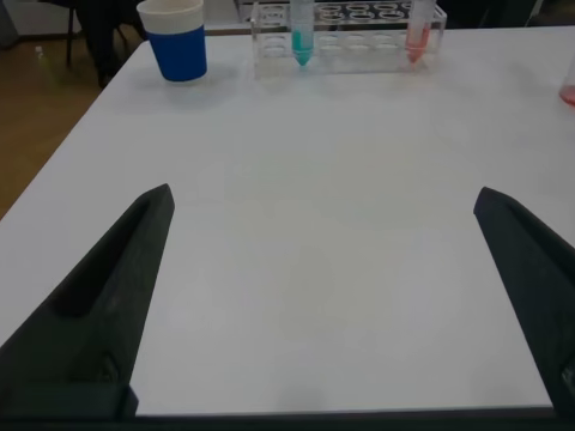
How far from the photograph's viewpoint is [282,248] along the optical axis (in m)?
0.293

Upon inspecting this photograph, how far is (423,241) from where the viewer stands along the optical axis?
29.3cm

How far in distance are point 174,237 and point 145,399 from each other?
4.86 inches

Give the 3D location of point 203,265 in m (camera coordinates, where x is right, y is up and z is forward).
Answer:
(-0.062, -0.036, 0.284)

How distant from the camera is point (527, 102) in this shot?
0.443 meters

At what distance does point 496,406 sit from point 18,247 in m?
0.348

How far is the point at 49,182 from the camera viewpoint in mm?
361

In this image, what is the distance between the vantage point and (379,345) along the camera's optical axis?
23.5cm

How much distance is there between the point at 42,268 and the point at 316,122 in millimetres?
289

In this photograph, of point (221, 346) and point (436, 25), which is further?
point (436, 25)

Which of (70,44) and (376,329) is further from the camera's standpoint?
(70,44)

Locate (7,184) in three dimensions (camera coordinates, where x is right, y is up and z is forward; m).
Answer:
(-1.115, 0.122, 1.547)

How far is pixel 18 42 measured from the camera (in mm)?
2737

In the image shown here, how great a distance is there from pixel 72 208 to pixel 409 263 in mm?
281

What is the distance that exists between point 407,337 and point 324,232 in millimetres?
101

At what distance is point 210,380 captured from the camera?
0.223m

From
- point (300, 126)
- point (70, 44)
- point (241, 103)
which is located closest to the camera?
point (300, 126)

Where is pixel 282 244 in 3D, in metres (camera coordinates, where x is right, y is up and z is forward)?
(-0.004, -0.022, 0.296)

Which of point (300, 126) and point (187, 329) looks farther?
point (300, 126)

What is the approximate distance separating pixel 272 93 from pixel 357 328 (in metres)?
0.325

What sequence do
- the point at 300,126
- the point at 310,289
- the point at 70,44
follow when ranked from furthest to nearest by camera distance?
the point at 70,44, the point at 300,126, the point at 310,289

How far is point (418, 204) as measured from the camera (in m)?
0.323

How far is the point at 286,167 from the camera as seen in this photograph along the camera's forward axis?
367 mm
